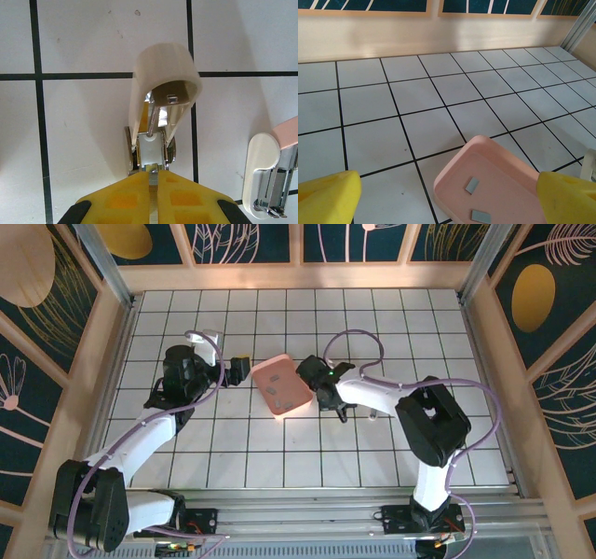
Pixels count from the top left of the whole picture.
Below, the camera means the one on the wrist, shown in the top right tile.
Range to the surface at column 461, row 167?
30.4 cm.
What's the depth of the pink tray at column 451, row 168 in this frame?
28.5 cm.
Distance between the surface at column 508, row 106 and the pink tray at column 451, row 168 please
22.7 cm.
